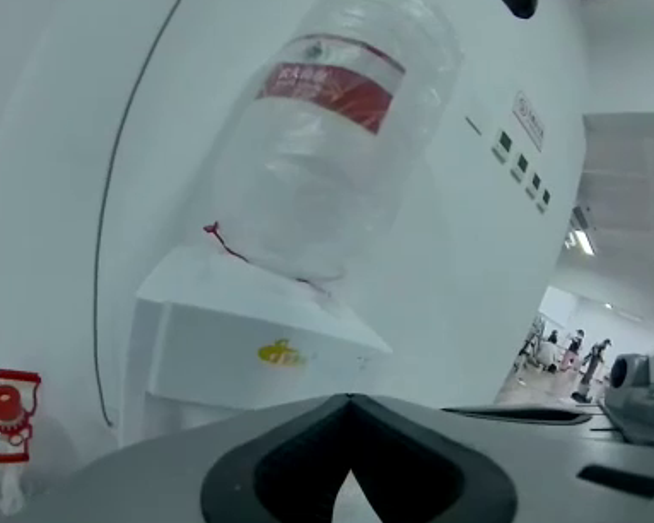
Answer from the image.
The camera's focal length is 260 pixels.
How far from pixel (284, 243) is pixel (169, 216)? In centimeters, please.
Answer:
25.4
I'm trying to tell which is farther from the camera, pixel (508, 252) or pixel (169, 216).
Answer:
pixel (508, 252)
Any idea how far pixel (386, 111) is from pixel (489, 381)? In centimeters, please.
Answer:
121.4
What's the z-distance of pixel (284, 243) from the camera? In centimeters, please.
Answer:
29.2
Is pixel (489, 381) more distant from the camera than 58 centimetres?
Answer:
yes
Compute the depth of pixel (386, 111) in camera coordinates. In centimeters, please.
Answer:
26.6
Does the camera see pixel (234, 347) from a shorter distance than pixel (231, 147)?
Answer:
yes
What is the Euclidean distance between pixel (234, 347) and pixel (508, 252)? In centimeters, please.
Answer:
95.7
